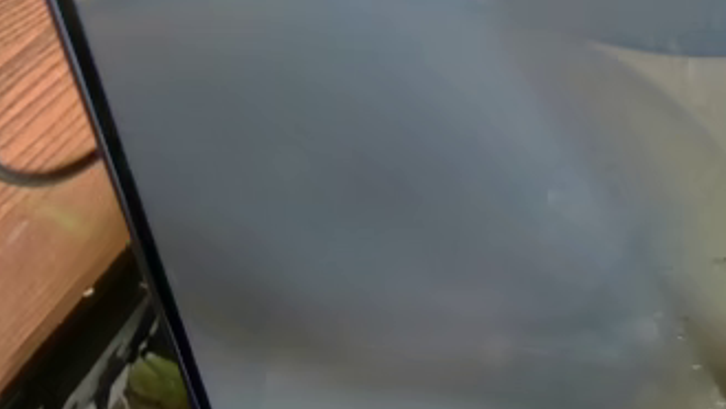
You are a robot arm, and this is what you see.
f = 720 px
Prompt: Please tell me the depth of the surface at 225,214 as seen from the camera.
1. 74 mm 2. 150 mm 3. 618 mm 4. 304 mm
Response: 1.

Prompt: Estimate the camera's range to the surface at 722,357.
1. 259 mm 2. 141 mm 3. 42 mm 4. 77 mm
Response: 4.

Prompt: What's the camera's distance to the surface at 427,379?
1. 85 mm 2. 122 mm 3. 60 mm 4. 42 mm
Response: 1.

